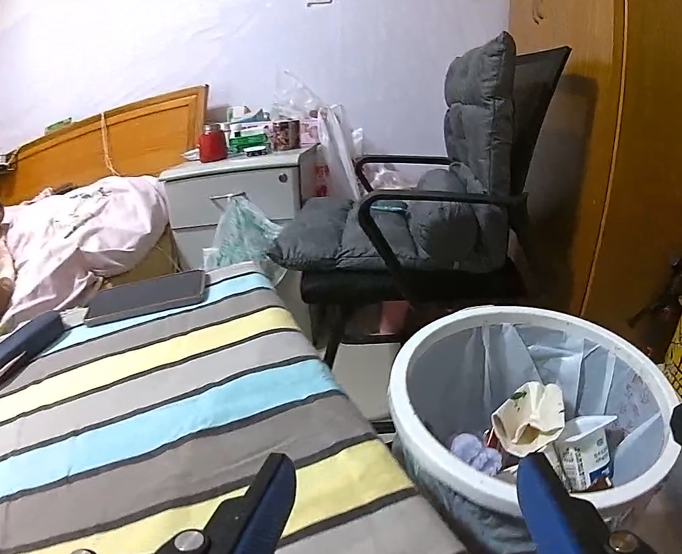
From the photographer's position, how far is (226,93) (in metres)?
1.367

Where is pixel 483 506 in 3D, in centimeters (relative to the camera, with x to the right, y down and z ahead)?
(7.9, 12.9, 19.4)

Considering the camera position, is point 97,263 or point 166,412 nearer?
point 166,412

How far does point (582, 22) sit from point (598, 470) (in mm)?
785

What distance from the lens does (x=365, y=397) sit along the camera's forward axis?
3.312 feet

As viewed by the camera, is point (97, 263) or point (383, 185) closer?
point (97, 263)

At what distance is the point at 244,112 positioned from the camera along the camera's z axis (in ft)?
4.487

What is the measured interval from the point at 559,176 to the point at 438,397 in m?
0.644

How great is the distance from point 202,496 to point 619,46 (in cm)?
80.3

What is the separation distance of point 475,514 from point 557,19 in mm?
961

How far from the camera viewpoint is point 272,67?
1.319 meters

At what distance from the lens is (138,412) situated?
28.2cm

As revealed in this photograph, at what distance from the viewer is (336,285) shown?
2.378ft

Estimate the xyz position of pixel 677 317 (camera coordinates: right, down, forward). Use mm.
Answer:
(672, 49, 618)

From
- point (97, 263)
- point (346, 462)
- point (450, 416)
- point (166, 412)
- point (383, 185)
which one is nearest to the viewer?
point (346, 462)

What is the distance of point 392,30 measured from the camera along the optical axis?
1224 millimetres

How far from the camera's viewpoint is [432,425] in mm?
334
